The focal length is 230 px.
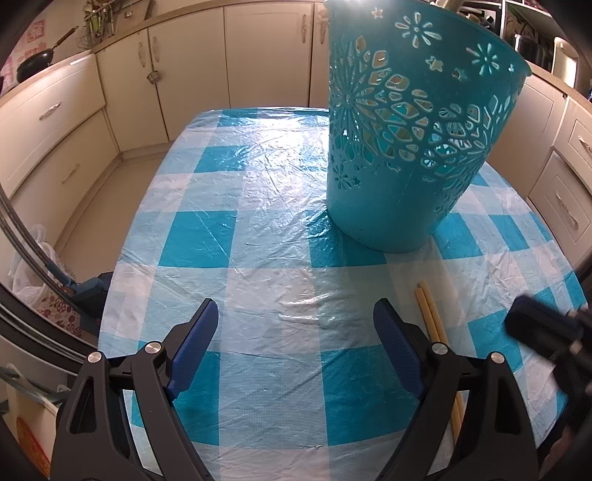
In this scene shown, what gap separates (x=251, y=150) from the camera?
0.242 metres

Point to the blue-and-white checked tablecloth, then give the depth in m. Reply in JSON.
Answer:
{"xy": [259, 237], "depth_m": 0.166}

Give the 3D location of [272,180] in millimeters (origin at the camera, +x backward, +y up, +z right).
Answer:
(-210, 57, -20)

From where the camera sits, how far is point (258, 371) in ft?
0.351

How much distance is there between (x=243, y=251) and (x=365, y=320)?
0.094 m

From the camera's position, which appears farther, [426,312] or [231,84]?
[231,84]

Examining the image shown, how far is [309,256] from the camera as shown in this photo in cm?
15.7

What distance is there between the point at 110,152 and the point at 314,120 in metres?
1.283

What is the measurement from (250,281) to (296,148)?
171 millimetres

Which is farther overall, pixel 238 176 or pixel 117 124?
pixel 117 124

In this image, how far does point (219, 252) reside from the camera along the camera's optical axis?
0.156 meters

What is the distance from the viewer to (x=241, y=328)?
12.2 centimetres

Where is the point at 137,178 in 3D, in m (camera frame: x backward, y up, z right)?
(-0.938, 0.322, -0.809)

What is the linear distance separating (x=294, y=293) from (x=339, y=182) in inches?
3.11

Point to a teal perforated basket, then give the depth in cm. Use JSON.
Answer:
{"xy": [410, 137], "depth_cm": 8.8}

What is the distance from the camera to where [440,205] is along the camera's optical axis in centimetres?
11.8

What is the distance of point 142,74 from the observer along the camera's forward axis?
26.69 inches

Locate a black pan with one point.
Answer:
[35,62]

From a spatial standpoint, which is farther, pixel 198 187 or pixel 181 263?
pixel 198 187

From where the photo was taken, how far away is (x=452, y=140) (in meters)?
0.079
